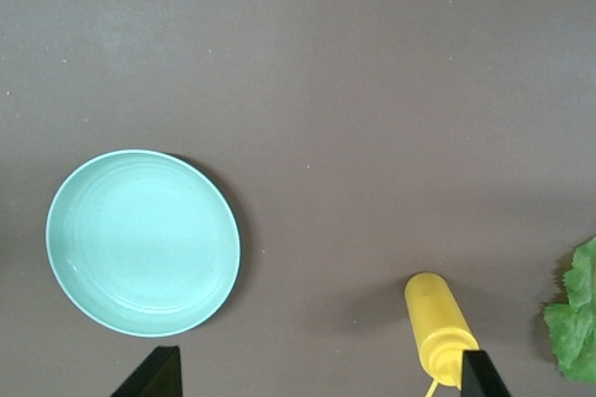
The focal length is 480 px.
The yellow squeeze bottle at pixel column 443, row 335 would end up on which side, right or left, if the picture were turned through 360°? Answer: right
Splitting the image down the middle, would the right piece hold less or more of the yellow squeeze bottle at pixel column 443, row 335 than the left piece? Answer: more
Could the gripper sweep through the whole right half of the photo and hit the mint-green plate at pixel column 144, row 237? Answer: no
